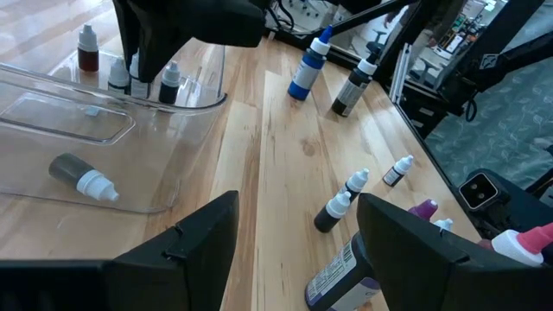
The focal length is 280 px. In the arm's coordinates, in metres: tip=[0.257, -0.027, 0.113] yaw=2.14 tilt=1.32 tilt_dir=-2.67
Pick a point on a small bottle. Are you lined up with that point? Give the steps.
Small bottle: pixel (396, 173)
Going straight down, the gripper lands: below the image
Gap right in the image ≈ 0.189 m
Gap up in the image ≈ 0.214 m
Image right, in the arm's axes = (cos(yaw), sin(yaw)) = (cos(2.14), sin(2.14)) = (-0.539, 0.842)
Image up, in the arm's axes = (-sin(yaw), cos(yaw)) = (-0.842, -0.539)
Move = gap right × image right + gap up × image up = 0.189 × (-0.539, 0.842) + 0.214 × (-0.842, -0.539) = (-0.282, 0.044) m
New position = tip + move = (0.257, -0.027) + (-0.282, 0.044) = (-0.025, 0.017) m
Length of the move = √((-0.282)² + 0.044²) = 0.285 m
Lined up (within 0.02 m)? 0.285 ≥ 0.02, so no
